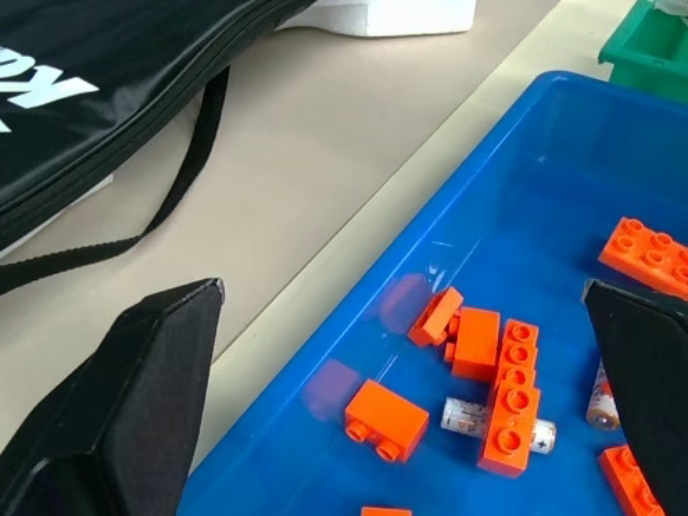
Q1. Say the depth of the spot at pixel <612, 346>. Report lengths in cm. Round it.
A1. 9 cm

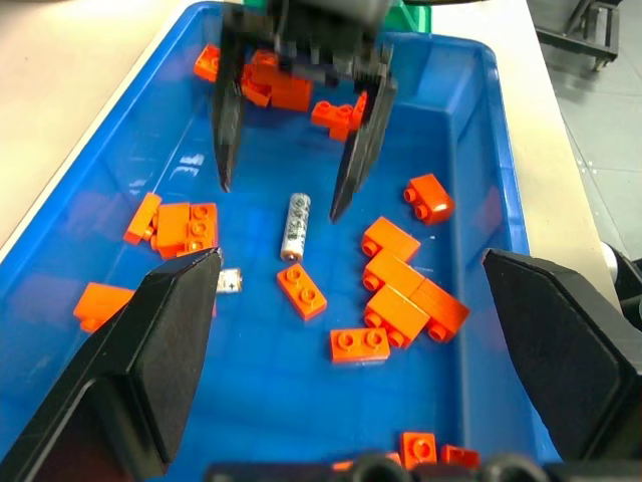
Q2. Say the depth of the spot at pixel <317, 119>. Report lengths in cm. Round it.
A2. 29 cm

